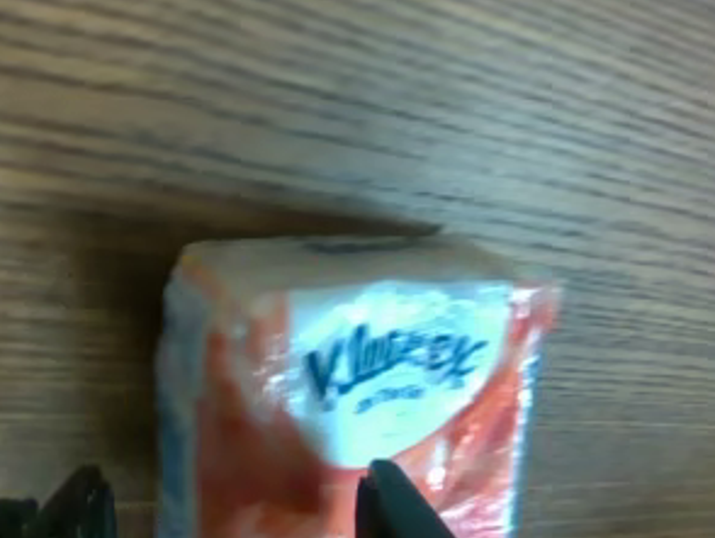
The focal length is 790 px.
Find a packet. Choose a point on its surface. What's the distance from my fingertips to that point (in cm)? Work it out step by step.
Where the fingertips would meet: at (234, 507), depth: about 9.5 cm
Packet: at (351, 346), depth: about 9.6 cm
Forward = object depth - fingertip depth = 9.6 - 9.5 = 0.1 cm
Right of the fingertips: about 1.4 cm
Down from the fingertips: about -1.9 cm
Distance = sqrt(forward^2 + right^2 + down^2) = sqrt(0.1^2 + 1.4^2 + (-1.9)^2) = 2.4 cm
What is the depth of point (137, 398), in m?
0.118
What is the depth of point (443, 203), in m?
0.134
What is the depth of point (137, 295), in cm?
11.4
